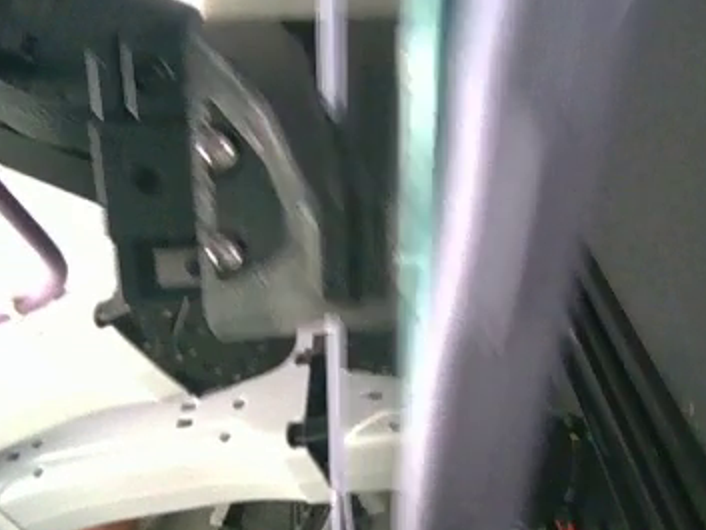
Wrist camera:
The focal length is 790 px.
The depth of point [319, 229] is 11 cm.
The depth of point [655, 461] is 36 cm.
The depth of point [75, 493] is 38 cm.
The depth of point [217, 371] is 32 cm.
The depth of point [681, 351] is 37 cm.
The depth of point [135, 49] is 17 cm.
